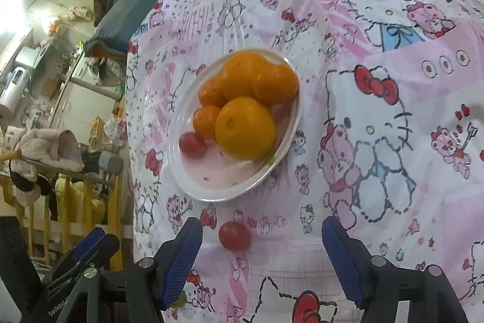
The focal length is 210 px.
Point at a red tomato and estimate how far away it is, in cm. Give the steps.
Pixel: (235, 237)
Endpoints: (218, 236), (250, 236)
Apparent span = 250 - 218 = 32 px
Physical span ≈ 3.3 cm
Distance from the camera = focal length · physical span / apparent span = 210 · 3.3 / 32 = 21.7 cm
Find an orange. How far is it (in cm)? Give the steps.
Pixel: (244, 126)
Endpoints: (245, 97), (245, 159)
Apparent span = 159 - 97 = 62 px
Physical span ≈ 5.8 cm
Distance from the camera = focal length · physical span / apparent span = 210 · 5.8 / 62 = 19.6 cm
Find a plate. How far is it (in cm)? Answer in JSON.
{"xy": [214, 178], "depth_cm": 24.4}
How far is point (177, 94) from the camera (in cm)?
32.7
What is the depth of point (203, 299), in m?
0.214
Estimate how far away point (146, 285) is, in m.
0.061
